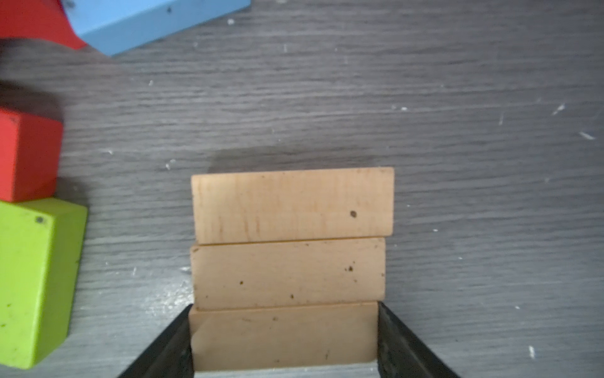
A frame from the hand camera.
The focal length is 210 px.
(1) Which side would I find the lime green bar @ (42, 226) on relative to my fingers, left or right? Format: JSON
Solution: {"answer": "left"}
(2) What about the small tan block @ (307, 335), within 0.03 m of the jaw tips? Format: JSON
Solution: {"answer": true}
